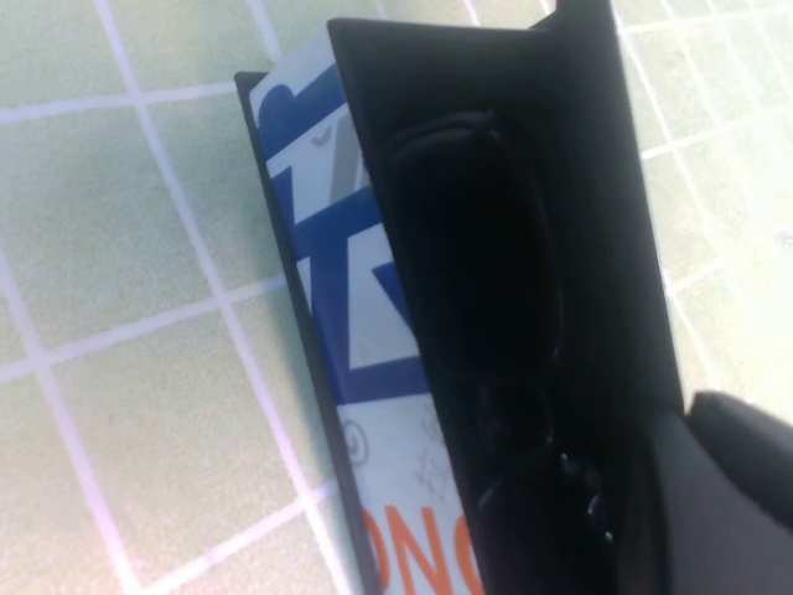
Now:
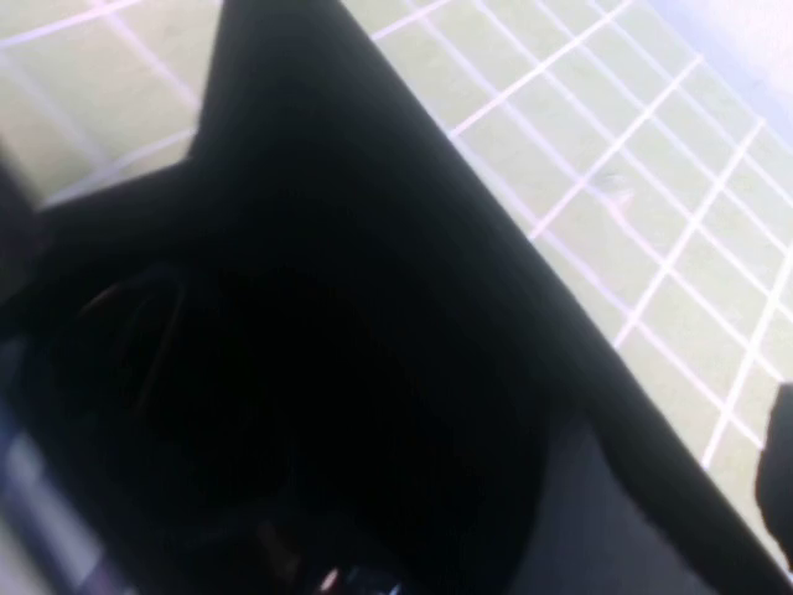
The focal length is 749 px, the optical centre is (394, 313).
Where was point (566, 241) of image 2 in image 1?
[740, 285]
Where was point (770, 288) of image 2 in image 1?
out of view
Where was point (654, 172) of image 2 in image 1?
out of view
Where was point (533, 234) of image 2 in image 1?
[716, 267]
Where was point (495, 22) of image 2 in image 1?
[738, 58]
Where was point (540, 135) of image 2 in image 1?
[746, 179]
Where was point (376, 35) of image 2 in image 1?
[639, 28]
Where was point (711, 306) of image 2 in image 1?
out of view
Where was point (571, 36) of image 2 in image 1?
out of view
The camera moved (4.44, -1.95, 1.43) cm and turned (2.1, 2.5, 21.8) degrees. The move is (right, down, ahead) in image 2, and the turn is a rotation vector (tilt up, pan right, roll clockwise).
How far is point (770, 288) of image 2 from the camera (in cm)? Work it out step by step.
In image 1: out of view, so can't triangulate
Depth by eye: about 34.4 cm
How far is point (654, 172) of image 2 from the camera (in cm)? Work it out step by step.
In image 1: out of view, so can't triangulate
Depth by eye: about 34.9 cm
